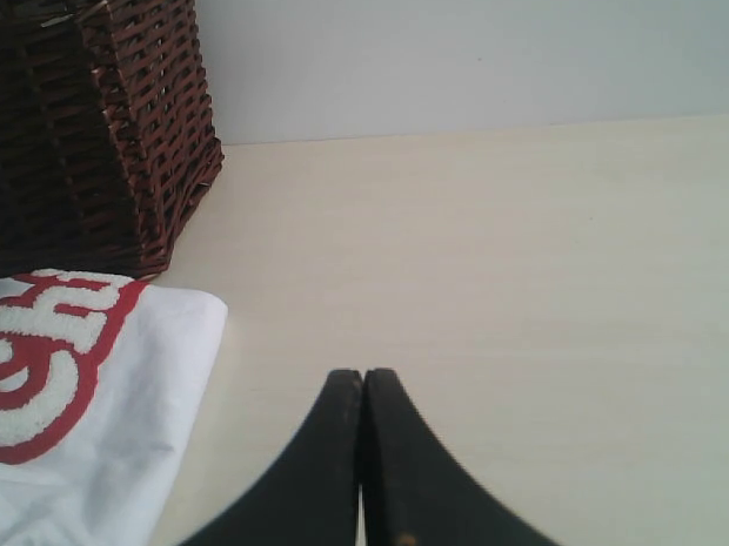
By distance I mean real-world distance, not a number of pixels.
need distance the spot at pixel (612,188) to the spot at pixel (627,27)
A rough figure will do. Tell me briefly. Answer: Around 18 cm, point to point.
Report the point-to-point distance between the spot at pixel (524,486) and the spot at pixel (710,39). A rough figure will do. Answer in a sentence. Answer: I get 52 cm.
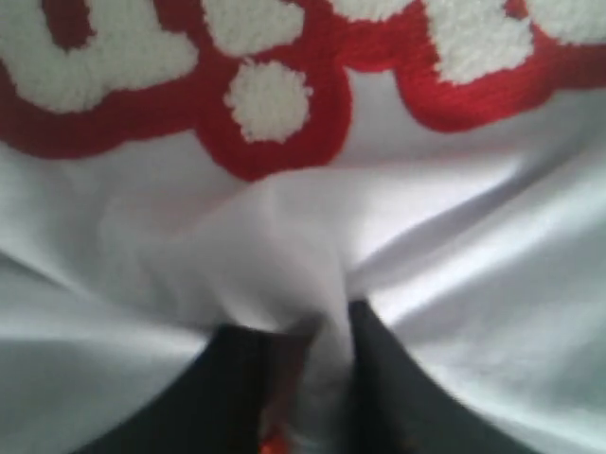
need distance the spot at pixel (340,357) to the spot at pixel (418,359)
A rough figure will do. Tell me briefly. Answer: Around 2 cm, point to point.
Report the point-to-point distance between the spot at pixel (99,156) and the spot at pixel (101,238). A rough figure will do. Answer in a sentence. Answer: I get 2 cm.
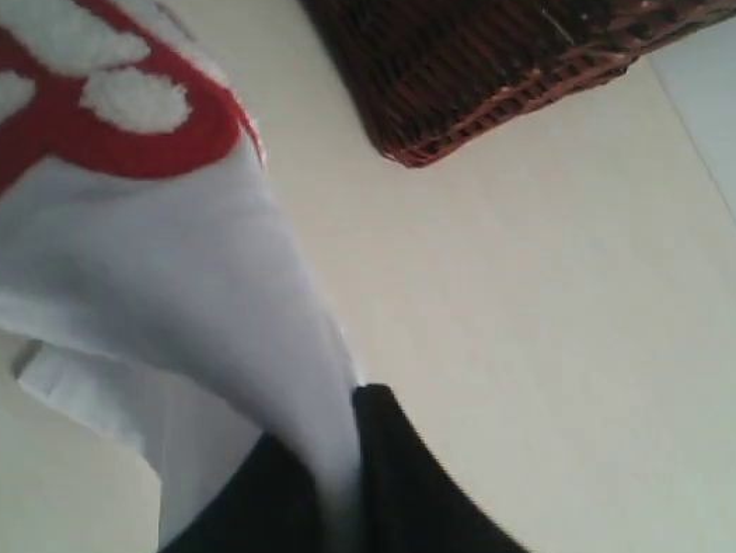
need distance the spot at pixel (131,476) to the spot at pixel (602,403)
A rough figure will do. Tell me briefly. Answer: Around 33 cm, point to point.
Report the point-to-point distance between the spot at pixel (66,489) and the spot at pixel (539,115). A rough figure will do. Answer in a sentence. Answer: I get 42 cm.
